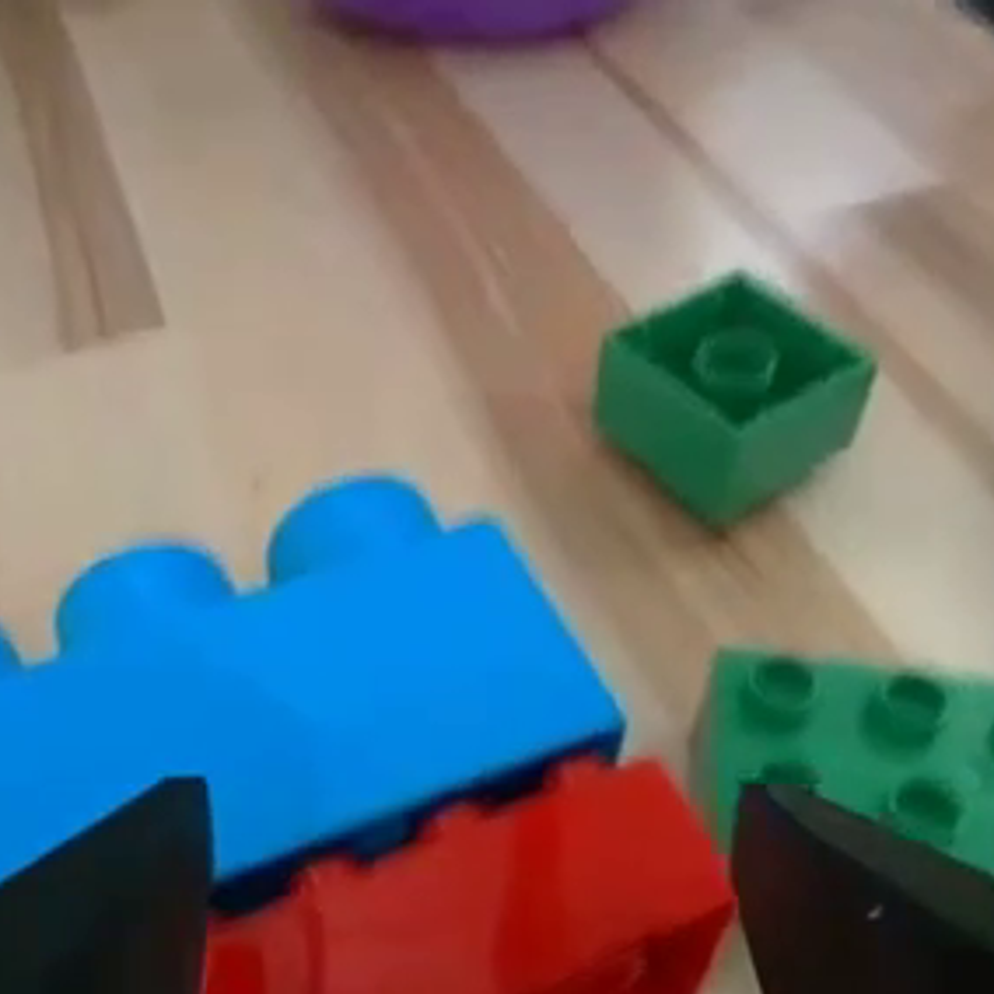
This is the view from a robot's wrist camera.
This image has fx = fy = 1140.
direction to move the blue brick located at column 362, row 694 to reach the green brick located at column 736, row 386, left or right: right
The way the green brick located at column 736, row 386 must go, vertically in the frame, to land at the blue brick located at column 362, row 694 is down.
